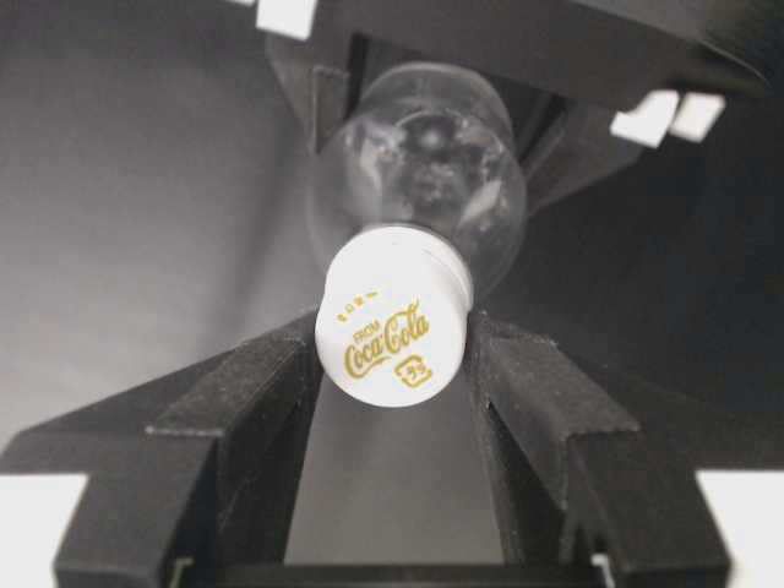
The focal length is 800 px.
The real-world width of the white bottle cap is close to 1.0 in.
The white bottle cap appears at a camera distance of 5.5 in.
